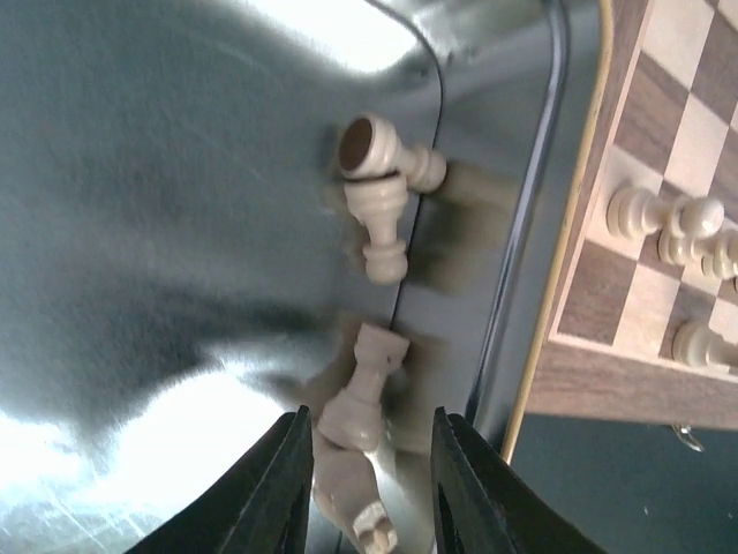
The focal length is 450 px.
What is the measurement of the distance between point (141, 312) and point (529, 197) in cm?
9.0

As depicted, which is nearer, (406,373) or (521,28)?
(521,28)

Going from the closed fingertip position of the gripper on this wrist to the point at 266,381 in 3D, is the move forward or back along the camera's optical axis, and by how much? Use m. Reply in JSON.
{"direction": "forward", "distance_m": 0.024}

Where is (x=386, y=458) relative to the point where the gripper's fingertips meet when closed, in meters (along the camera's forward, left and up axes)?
(0.027, -0.004, -0.015)

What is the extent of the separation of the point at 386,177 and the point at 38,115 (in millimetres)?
74

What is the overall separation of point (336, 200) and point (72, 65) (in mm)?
63

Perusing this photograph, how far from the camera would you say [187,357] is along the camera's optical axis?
109mm

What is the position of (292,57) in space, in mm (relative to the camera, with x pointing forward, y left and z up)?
(109, 19, 54)

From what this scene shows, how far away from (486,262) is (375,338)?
37 millimetres

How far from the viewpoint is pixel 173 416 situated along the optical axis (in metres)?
0.110

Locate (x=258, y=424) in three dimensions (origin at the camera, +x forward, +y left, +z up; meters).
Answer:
(0.120, 0.030, -0.039)

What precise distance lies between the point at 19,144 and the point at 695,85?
0.194 meters

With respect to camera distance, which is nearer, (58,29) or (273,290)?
(58,29)

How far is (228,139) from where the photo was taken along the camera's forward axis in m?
0.106

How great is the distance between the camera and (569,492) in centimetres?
19.8

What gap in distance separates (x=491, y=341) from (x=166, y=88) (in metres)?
0.089

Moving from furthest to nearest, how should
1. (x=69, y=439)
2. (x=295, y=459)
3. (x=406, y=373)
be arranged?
(x=406, y=373) → (x=69, y=439) → (x=295, y=459)

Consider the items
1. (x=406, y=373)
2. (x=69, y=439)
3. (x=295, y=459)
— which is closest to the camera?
(x=295, y=459)

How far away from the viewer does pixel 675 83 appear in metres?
0.146

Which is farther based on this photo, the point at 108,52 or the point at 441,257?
the point at 441,257

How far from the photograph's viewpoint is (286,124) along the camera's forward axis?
0.111 m

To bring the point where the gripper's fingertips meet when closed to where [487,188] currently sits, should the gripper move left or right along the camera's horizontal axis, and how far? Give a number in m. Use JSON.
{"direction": "right", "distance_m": 0.027}

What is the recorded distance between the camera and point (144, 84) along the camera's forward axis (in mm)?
96

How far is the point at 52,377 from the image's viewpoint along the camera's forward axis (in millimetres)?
97

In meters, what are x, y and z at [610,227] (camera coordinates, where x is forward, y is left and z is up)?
(0.142, -0.076, 0.016)

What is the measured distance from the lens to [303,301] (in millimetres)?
121

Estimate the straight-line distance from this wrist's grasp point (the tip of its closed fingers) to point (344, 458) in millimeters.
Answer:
20
